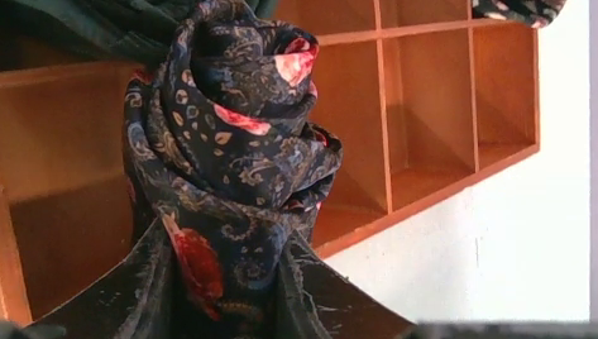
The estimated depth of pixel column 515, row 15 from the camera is 12.5 in.
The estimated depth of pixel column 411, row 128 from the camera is 13.3 in.
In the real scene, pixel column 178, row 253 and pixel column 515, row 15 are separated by 10.7 in, point to point.
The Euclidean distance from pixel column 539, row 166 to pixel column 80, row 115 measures 16.7 in.
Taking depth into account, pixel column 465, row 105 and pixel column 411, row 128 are 1.4 in apart.
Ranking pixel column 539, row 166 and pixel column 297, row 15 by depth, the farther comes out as pixel column 539, row 166.
